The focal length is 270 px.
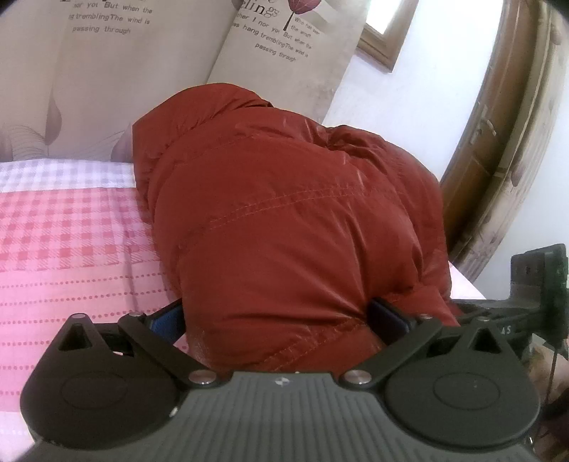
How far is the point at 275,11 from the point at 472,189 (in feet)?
3.207

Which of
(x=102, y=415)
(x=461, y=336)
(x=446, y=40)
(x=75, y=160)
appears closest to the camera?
(x=102, y=415)

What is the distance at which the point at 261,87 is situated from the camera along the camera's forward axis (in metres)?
0.364

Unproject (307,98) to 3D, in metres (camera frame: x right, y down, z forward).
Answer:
(0.033, -0.239, 0.416)

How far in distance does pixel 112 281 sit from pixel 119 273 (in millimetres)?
11

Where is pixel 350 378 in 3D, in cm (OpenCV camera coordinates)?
(1.6, 3.6, 5.9)

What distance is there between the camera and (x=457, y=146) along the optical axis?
71.4 centimetres

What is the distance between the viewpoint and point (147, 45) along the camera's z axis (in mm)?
259

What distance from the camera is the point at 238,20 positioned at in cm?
28.5

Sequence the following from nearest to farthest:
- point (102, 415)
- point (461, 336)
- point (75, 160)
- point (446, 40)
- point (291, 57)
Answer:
point (102, 415)
point (461, 336)
point (75, 160)
point (291, 57)
point (446, 40)

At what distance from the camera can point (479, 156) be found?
2.581ft

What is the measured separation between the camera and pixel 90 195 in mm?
249

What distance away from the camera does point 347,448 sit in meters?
0.037

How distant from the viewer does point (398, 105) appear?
0.534 m

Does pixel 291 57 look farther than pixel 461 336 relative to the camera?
Yes

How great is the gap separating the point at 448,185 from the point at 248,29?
31.63 inches

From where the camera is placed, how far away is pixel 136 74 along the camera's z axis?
27.9 centimetres

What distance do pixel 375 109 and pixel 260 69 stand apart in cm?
29.1

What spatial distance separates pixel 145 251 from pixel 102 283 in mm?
59

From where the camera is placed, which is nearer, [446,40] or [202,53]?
[202,53]

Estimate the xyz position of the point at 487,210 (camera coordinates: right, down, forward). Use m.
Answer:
(0.836, -0.112, 0.882)

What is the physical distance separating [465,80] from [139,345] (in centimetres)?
91.8

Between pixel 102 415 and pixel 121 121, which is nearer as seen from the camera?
pixel 102 415
